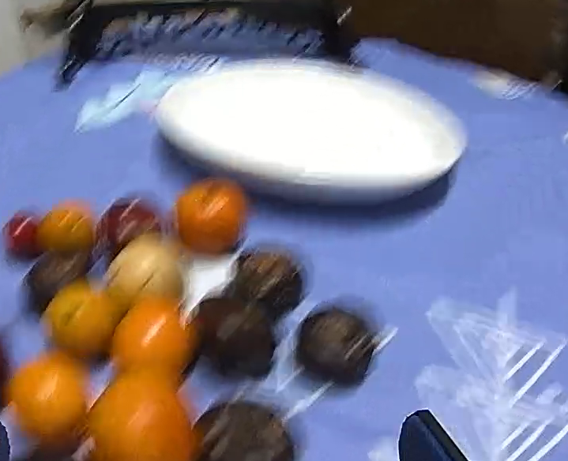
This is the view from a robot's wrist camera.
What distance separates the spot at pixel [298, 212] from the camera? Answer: 33.6 centimetres.
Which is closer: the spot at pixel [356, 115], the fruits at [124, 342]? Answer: The fruits at [124, 342].
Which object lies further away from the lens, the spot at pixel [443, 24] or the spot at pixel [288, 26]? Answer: The spot at pixel [443, 24].
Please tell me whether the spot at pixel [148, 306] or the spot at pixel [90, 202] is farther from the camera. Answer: The spot at pixel [90, 202].
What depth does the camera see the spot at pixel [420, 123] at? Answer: 44.2 centimetres.
